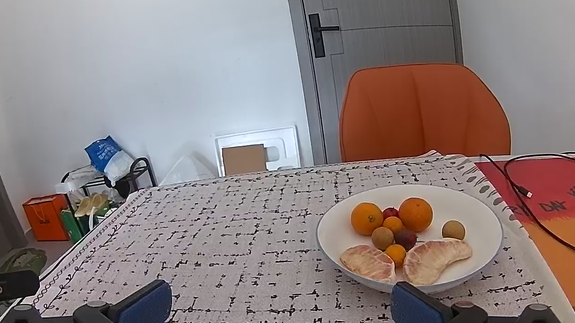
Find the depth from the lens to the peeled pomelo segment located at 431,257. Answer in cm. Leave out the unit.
30.8
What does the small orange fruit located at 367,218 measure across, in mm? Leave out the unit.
37
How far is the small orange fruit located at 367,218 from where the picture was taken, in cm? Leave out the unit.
37.7
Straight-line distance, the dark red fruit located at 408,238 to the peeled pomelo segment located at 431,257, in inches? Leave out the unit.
1.6
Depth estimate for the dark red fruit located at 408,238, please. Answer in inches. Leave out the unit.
13.6
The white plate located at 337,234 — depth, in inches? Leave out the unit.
14.8
